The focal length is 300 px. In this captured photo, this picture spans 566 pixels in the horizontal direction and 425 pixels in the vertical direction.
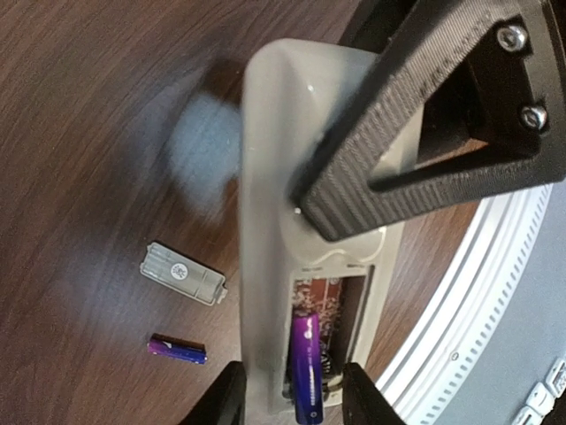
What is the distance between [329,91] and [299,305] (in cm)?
6.0

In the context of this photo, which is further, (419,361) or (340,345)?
(419,361)

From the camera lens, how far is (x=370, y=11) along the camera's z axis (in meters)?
0.074

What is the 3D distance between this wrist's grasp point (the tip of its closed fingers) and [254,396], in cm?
2.1

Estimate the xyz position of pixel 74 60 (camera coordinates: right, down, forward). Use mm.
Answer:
(-158, -118, 157)

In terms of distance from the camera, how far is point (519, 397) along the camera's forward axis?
331 millimetres

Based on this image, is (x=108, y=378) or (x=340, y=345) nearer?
(x=340, y=345)

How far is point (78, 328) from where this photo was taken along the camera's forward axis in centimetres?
17.4

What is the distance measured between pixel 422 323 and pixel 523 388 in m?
0.319

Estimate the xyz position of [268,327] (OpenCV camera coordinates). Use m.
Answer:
(-0.007, 0.031, 0.085)

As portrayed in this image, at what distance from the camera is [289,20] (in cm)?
19.7

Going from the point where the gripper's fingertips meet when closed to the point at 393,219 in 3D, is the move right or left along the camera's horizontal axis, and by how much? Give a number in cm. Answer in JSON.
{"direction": "right", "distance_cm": 2.3}

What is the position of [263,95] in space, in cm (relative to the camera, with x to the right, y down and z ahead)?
(-0.6, -2.8, 6.2)

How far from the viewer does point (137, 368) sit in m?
0.188

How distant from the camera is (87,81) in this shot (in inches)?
6.40

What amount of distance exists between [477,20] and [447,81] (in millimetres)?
33

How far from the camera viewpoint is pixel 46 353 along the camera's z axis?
166mm

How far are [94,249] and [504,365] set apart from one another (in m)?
0.478

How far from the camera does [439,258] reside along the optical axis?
0.250 metres

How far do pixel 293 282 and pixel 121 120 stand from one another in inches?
6.77

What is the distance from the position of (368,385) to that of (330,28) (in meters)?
0.242

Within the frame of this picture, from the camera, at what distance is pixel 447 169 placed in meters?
0.065

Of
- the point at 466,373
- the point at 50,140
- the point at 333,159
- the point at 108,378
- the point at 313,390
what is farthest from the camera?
the point at 466,373

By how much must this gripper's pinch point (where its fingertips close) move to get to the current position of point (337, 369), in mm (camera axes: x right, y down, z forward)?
(16, 1, 7)

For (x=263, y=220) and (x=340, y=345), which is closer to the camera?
(x=263, y=220)

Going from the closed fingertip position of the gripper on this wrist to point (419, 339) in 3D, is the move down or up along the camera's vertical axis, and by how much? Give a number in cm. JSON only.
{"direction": "down", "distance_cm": 6.0}

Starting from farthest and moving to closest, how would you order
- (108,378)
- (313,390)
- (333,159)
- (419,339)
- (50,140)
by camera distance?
(419,339) > (108,378) > (50,140) > (313,390) > (333,159)
